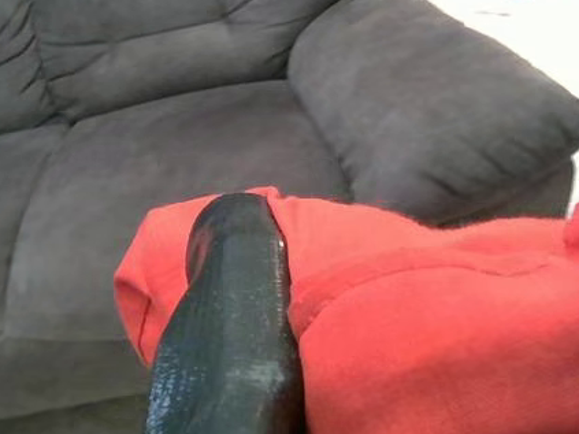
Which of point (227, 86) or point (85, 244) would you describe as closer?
point (85, 244)

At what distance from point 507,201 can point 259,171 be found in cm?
32.5

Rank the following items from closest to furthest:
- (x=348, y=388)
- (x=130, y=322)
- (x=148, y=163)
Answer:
1. (x=348, y=388)
2. (x=130, y=322)
3. (x=148, y=163)

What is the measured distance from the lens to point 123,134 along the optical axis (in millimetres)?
918

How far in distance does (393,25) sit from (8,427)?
853mm

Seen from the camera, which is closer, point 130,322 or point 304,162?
point 130,322

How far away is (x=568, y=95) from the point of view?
2.155 ft

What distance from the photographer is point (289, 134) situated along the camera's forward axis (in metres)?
0.856

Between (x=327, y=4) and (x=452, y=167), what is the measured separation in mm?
540

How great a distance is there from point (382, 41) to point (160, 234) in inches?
31.29

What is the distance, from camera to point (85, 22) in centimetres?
101.2

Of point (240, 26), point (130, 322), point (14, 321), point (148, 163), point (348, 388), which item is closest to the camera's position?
point (348, 388)

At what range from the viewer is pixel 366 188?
0.703m

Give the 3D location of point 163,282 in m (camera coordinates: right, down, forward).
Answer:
(-0.025, 0.013, 0.109)

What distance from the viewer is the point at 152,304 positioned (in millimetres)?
113

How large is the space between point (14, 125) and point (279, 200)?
43.93 inches

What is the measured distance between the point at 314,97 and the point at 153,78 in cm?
34.0

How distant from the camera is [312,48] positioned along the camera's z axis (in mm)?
961

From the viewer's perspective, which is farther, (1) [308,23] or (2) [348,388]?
(1) [308,23]

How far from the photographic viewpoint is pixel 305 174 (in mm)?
781

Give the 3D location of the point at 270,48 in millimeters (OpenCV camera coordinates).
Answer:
(-37, -322, 1035)

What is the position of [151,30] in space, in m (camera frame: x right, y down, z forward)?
(-0.264, -0.356, 1.017)

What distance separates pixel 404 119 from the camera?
0.686m
